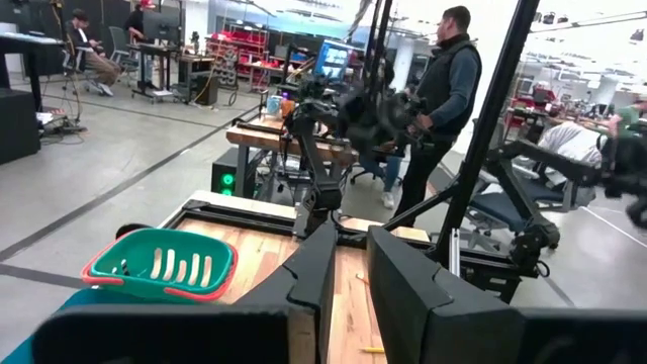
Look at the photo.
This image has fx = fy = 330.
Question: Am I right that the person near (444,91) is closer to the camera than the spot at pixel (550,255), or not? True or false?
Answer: True

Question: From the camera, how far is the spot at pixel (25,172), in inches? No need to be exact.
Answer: 107 inches

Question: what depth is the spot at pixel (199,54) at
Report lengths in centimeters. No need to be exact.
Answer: 547 centimeters

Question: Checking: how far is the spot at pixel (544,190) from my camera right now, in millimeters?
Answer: 2748 millimeters

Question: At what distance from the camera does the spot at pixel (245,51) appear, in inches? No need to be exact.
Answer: 209 inches

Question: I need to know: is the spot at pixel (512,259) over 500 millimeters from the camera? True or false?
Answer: True

